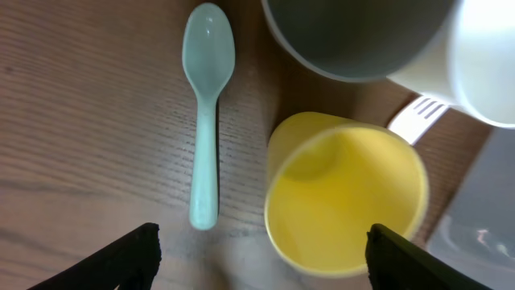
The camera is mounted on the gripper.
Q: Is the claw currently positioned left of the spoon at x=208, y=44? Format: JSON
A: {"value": false}
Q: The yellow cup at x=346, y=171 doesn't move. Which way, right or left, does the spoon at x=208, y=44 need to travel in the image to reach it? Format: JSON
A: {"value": "right"}
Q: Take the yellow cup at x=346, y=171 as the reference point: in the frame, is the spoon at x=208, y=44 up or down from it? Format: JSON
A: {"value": "up"}
